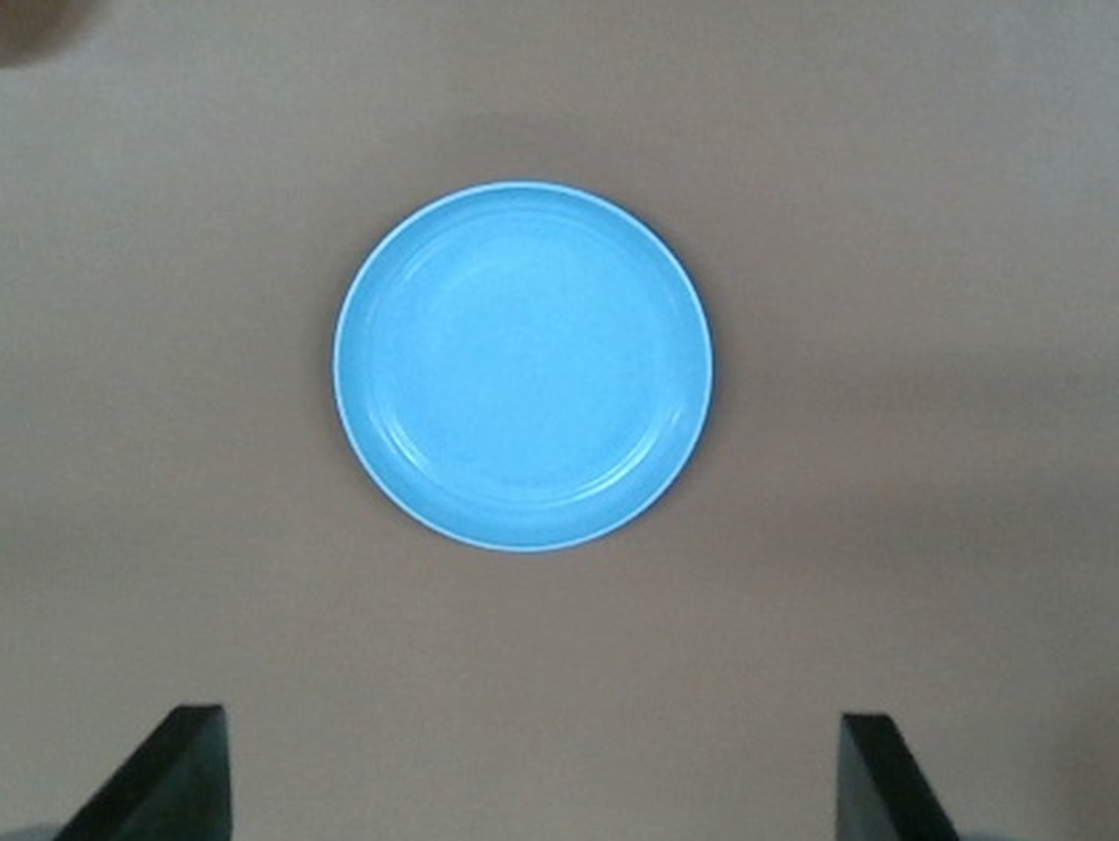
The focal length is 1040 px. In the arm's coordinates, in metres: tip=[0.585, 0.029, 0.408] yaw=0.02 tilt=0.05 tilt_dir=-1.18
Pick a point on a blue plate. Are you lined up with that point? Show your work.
Blue plate: at (523, 365)
Going straight down, the gripper lands at: (571, 352)
Error right in the picture ≈ -0.027 m
Error up in the picture ≈ -0.006 m
Picture right, in the arm's axes = (cos(yaw), sin(yaw)) = (cos(0.02), sin(0.02)) = (1.000, 0.020)
Picture up, in the arm's axes = (-sin(yaw), cos(yaw)) = (-0.020, 1.000)
Move = error right × picture right + error up × picture up = -0.027 × (1.000, 0.020) + (-0.006) × (-0.020, 1.000) = (-0.027, -0.007) m
Goal = tip + move = (0.585, 0.029) + (-0.027, -0.007) = (0.558, 0.022) m
Length of the move = √((-0.027)² + (-0.007)²) = 0.028 m
Lined up (within 0.02 m)? 0.028 ≥ 0.02, so no
